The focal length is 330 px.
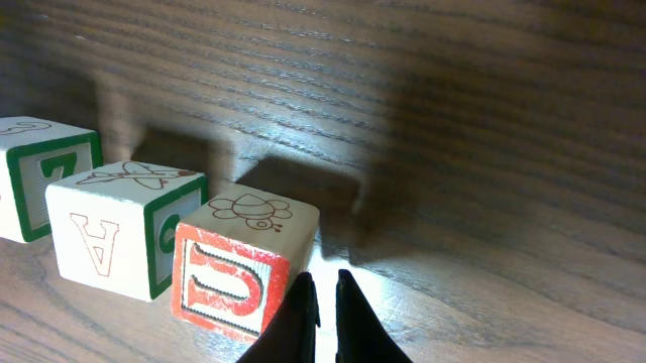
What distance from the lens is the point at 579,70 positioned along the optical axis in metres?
0.076

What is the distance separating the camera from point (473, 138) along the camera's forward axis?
0.086 meters

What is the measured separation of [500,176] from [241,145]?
7.4cm

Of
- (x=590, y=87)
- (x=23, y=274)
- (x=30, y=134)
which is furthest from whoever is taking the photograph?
(x=23, y=274)

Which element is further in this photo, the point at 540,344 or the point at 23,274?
the point at 23,274

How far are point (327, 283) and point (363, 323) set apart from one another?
4.6 centimetres

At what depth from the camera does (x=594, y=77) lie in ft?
0.248

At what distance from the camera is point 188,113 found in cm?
10.1

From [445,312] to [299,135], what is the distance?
0.071m

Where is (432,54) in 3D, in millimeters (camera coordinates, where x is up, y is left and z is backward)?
(31, -28, -82)

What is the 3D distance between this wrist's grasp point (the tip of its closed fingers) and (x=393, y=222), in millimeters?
31

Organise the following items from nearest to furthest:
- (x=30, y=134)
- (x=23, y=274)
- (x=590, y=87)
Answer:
1. (x=590, y=87)
2. (x=30, y=134)
3. (x=23, y=274)

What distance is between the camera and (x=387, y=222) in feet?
0.321

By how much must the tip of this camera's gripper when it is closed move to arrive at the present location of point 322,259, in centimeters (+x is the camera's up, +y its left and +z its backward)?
(0.9, -0.1, -1.2)

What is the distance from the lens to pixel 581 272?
0.293 feet

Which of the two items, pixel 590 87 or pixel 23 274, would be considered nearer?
pixel 590 87

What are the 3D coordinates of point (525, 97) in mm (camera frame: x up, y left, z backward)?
(20, -51, -80)

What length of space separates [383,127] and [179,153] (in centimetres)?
6.6

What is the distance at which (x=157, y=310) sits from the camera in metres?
0.131

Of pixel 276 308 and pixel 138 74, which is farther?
pixel 138 74

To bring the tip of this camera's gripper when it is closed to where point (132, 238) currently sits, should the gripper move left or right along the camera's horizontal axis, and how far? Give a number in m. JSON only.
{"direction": "left", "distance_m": 0.048}

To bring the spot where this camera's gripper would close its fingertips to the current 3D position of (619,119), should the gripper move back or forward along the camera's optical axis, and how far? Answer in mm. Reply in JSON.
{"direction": "back", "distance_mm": 18}

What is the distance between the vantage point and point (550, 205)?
8.6 cm

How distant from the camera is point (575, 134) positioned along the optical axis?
8.0cm

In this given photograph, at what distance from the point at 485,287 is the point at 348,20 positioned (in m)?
0.085

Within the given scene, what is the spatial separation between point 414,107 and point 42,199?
0.110 metres

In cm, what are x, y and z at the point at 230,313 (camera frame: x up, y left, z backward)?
(-3.4, 2.3, -8.3)
